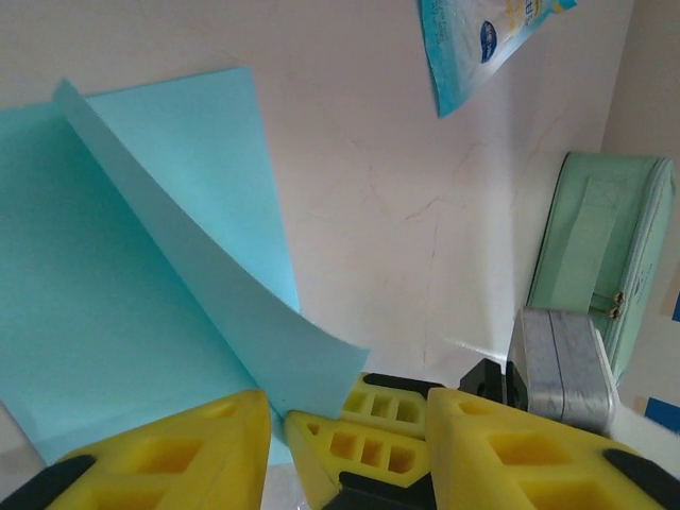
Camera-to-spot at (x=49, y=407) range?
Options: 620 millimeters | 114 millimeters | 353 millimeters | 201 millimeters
114 millimeters
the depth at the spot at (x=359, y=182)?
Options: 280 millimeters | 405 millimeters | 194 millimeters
194 millimeters
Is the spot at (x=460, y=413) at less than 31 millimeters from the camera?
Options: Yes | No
No
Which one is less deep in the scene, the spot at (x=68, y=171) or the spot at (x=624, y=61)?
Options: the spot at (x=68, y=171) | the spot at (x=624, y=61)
the spot at (x=68, y=171)
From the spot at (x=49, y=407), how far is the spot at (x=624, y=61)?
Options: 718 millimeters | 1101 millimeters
718 millimeters
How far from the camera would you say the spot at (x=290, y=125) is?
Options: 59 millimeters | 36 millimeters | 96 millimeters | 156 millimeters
156 millimeters
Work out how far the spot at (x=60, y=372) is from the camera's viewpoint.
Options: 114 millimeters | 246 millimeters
114 millimeters
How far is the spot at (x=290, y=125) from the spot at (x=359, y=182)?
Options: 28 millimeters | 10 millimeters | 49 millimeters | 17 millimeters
49 millimeters
